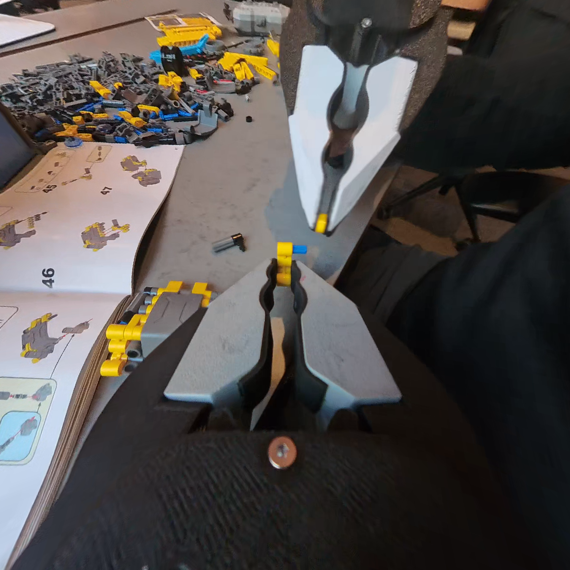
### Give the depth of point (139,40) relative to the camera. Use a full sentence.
The camera sees point (139,40) at a depth of 415 millimetres.

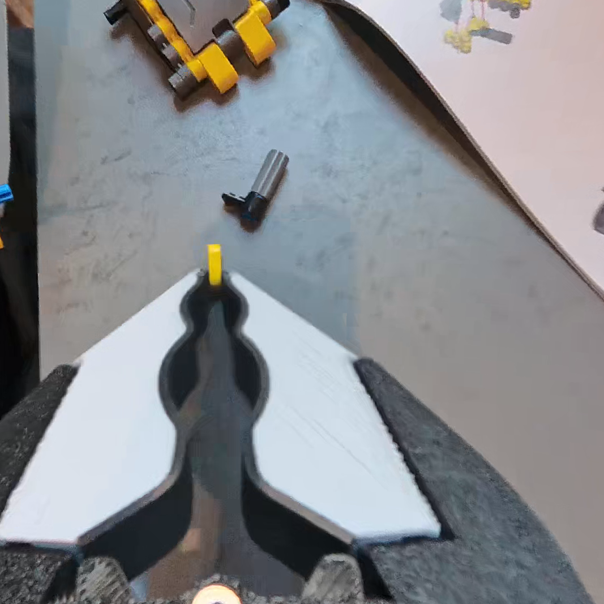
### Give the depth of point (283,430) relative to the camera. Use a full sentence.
The camera sees point (283,430) at a depth of 80 millimetres.

